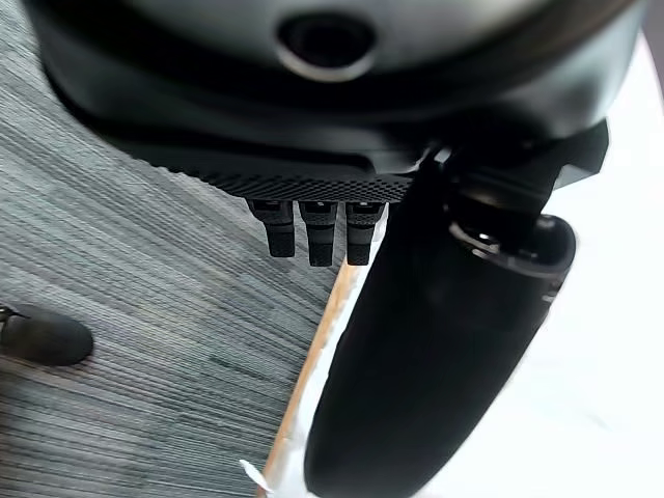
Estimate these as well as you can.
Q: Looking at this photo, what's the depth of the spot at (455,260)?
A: 2in
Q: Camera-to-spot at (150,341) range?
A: 21in
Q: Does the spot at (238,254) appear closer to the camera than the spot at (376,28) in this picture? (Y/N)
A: N
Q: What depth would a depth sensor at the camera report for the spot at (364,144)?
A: 2in
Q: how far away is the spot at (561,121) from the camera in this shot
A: 2in
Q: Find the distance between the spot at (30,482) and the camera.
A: 17in
